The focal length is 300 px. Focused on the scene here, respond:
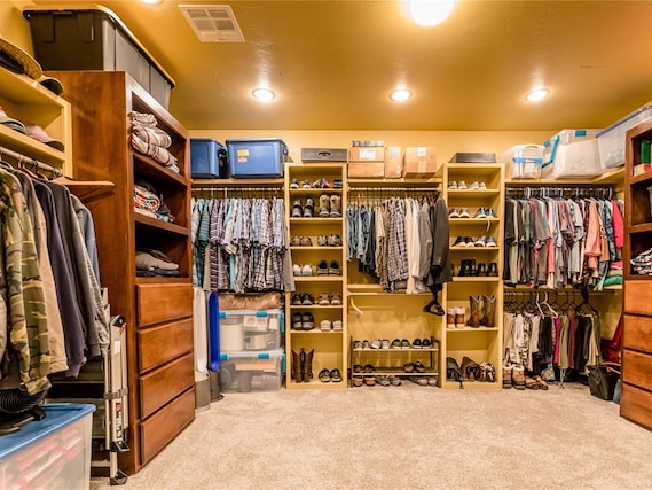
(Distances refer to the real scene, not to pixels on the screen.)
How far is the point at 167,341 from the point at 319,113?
2123 mm

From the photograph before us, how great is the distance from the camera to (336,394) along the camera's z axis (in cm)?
255

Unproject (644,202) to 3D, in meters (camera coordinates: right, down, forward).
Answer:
(2.24, -0.30, 2.04)

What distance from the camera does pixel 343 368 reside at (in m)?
2.71

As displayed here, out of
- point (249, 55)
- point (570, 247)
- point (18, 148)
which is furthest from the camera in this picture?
point (570, 247)

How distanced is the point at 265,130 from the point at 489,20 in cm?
214

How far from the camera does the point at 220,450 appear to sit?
5.73 feet

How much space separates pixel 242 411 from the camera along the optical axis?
2257 mm

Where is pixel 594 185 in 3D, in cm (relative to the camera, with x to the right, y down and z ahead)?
(252, -56, 275)

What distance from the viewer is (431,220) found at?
8.52 feet

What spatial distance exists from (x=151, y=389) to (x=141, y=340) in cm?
28

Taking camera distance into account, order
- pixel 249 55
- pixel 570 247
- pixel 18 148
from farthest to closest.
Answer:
pixel 570 247 → pixel 249 55 → pixel 18 148

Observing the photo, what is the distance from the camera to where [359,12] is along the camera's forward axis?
1.56m

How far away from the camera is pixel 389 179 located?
2763mm

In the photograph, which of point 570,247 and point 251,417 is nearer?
point 251,417

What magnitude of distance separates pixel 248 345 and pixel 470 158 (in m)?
2.57

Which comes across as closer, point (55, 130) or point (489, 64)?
point (55, 130)

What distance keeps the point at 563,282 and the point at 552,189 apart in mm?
902

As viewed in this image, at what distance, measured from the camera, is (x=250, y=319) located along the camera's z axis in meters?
2.69

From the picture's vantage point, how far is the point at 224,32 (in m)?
1.75

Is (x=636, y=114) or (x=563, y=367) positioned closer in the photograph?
(x=636, y=114)

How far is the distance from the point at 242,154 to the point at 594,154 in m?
3.06

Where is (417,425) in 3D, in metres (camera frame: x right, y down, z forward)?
(0.60, 1.18, 1.97)
